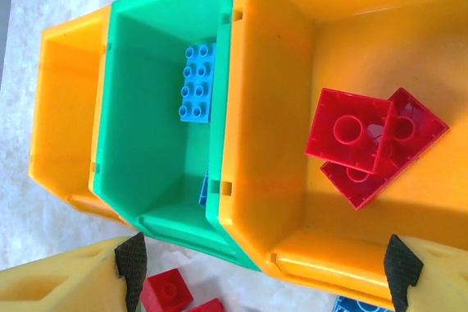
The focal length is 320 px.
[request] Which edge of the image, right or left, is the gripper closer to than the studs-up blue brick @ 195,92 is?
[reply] Right
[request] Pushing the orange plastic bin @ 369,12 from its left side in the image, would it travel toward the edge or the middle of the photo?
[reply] The edge
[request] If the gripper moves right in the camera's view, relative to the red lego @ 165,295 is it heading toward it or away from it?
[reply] Away from it
